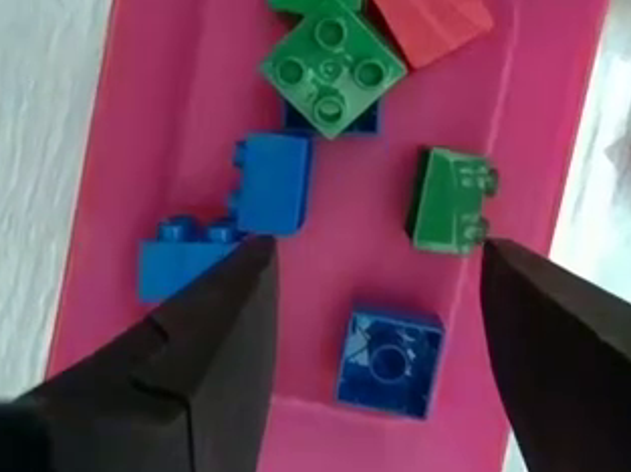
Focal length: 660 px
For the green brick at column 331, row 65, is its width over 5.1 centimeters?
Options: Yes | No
No
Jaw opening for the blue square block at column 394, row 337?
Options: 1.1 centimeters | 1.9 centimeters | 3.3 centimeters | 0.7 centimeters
3.3 centimeters
